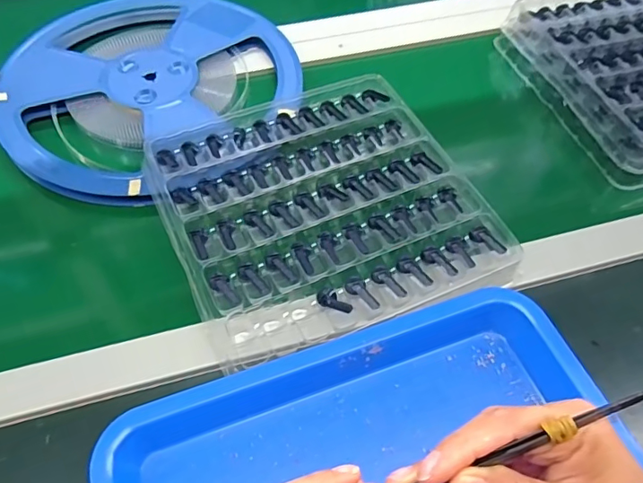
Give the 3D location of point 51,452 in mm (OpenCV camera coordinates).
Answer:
(-187, 146, 330)

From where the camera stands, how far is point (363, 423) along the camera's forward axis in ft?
1.155

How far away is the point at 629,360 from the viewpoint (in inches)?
15.44

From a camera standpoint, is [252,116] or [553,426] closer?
[553,426]

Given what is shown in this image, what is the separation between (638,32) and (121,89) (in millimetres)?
569

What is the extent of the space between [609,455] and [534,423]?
0.119 feet

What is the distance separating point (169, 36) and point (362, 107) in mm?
253

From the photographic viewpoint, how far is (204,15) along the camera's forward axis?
0.616 meters

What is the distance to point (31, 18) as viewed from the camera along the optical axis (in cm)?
106.4

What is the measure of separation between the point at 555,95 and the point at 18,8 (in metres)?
1.038

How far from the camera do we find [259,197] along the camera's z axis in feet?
1.448

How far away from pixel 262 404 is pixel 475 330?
0.573 ft

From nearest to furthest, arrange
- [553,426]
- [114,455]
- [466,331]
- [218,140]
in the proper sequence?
[553,426], [114,455], [466,331], [218,140]

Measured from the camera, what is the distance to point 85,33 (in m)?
0.594

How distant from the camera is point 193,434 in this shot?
1.082 ft

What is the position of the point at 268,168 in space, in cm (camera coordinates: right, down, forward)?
(-4.9, -6.5, 46.1)

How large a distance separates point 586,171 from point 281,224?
0.338 m

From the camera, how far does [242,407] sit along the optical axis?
13.50 inches

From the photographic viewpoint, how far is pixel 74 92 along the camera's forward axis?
0.531m

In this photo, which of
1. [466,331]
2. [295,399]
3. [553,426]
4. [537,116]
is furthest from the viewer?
[537,116]

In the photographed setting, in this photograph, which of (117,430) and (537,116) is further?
(537,116)

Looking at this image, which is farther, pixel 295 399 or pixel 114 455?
pixel 295 399

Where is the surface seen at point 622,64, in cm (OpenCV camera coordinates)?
(31.1, -18.2, 55.1)
